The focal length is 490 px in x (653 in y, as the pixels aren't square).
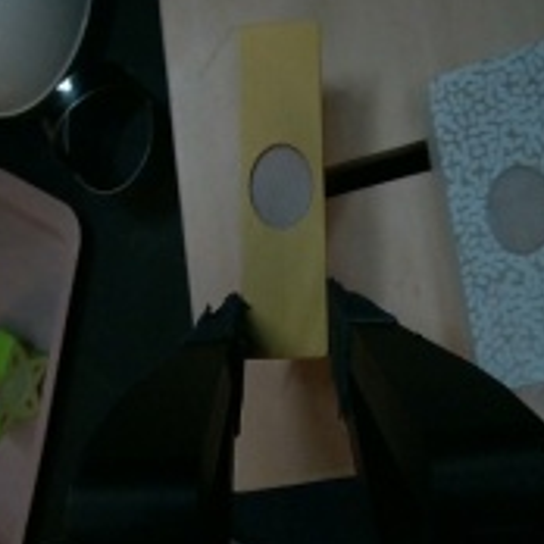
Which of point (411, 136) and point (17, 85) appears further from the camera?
point (17, 85)

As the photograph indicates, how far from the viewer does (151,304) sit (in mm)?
286

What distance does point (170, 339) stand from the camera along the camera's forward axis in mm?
284

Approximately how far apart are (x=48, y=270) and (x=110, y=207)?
0.050 metres

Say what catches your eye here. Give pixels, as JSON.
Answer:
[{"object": "egg block", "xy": [276, 186]}, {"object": "pale speckled block", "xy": [526, 207]}]

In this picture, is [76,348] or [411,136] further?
[76,348]

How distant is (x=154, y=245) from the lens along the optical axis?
28.7 cm

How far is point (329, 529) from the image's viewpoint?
266 mm

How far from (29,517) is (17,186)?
0.151 meters

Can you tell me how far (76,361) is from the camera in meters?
0.295

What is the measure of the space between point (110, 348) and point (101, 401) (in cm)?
2.5

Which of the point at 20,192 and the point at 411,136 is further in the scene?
the point at 20,192

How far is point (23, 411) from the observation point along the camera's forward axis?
0.292 metres

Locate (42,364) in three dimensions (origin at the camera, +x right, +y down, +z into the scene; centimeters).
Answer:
(-13.9, 4.2, 29.3)

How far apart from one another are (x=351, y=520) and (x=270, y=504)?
4.5cm

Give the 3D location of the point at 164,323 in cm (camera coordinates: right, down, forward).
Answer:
(-6.3, 2.2, 28.4)

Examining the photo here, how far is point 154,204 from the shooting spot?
28.8 centimetres

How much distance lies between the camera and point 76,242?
0.288 meters
